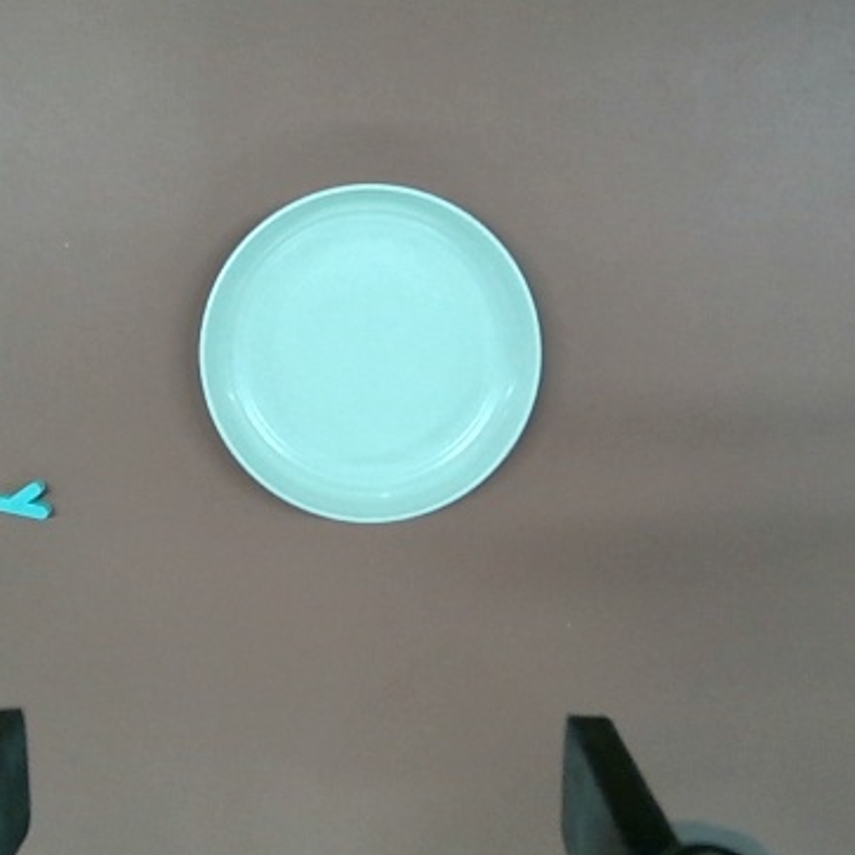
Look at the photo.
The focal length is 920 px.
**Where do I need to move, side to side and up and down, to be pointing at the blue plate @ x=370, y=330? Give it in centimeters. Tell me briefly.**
The move is 2 centimetres right and 6 centimetres up.

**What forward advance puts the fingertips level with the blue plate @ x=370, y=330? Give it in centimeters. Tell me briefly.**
40 centimetres along the approach axis.

